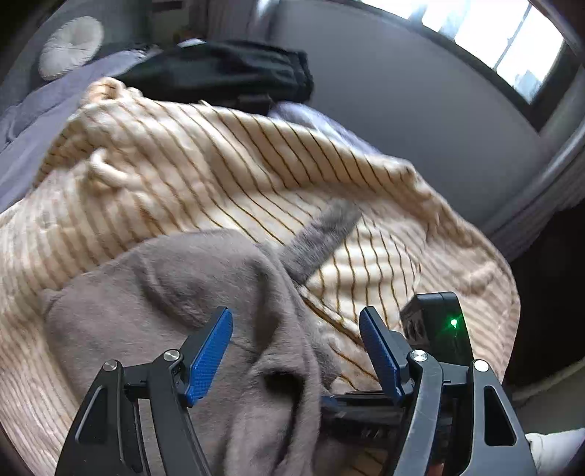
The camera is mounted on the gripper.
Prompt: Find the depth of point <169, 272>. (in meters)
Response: 0.192m.

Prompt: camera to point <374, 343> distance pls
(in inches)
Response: 3.5in.

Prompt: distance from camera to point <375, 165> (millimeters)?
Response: 308mm.

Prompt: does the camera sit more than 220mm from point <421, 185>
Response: Yes.

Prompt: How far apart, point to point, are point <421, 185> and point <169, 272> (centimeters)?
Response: 38.2cm.

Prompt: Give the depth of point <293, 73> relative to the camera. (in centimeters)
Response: 41.3cm.

